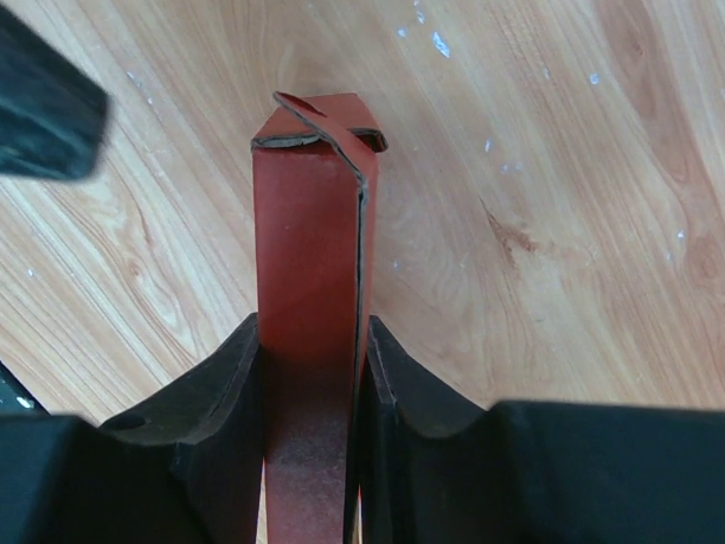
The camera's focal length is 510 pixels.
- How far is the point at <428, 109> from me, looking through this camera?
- approx. 17.8 cm
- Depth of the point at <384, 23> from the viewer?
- approx. 16.6 cm
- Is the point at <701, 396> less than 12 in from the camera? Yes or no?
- yes
